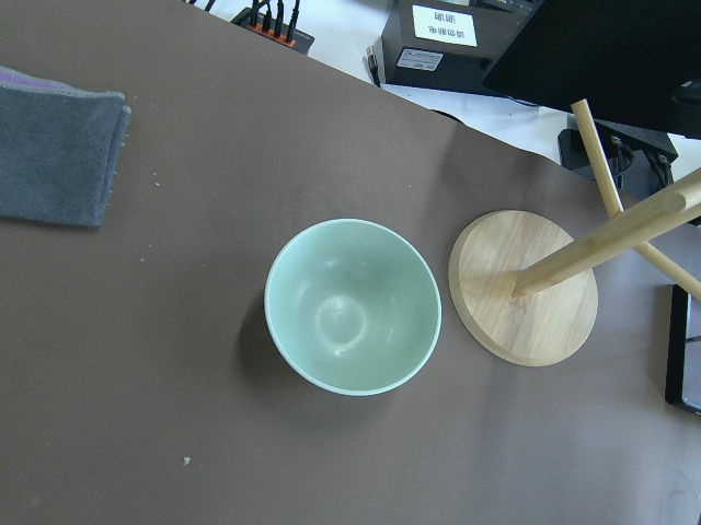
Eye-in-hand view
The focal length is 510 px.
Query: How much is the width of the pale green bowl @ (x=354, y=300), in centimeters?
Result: 13.3 cm.
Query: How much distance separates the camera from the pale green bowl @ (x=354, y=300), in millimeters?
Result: 420 mm.
